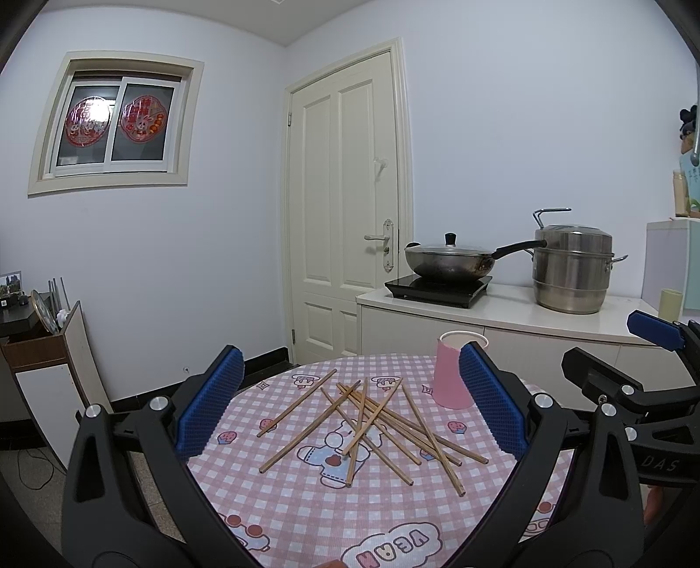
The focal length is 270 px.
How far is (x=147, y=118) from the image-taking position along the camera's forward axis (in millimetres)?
1065

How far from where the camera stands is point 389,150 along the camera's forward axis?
4.073 ft

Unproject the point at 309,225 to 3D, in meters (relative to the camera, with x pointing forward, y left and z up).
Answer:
(1.656, 0.268, 0.279)

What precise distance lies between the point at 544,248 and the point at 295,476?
2.625ft

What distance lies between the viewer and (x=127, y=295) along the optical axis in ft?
3.498

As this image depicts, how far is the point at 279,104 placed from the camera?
1.684 metres

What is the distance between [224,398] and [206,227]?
1.594 meters

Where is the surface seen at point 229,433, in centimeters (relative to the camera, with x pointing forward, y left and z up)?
(30.4, 17.4, -23.3)

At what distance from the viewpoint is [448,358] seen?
369 millimetres

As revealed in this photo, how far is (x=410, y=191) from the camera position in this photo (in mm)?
1206

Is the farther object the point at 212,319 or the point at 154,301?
the point at 212,319

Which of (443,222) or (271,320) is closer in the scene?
(443,222)

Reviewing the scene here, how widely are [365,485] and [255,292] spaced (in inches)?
64.45

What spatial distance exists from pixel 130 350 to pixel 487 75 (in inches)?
89.39

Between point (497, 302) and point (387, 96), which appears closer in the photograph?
point (497, 302)

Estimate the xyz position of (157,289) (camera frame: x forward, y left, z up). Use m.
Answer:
(1.213, 1.075, -0.106)

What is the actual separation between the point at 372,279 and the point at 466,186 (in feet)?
2.169

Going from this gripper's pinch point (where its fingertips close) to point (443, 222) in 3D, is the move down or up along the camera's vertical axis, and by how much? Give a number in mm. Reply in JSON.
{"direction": "up", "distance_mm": 245}

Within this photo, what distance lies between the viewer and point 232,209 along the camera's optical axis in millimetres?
1545

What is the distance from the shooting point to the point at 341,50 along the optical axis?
132.1 centimetres

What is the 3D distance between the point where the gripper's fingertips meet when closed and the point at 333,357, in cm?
162.3

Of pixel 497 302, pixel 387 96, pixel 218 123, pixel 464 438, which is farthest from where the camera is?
pixel 218 123

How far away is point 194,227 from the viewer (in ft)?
4.476

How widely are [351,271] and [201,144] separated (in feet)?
3.934

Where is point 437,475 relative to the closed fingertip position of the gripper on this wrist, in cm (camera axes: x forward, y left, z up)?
(10.7, -10.0, -20.6)

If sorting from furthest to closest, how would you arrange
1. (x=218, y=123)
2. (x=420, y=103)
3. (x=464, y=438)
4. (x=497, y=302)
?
1. (x=218, y=123)
2. (x=420, y=103)
3. (x=497, y=302)
4. (x=464, y=438)

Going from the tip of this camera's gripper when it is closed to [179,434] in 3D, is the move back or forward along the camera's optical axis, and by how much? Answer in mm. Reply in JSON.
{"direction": "back", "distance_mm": 74}
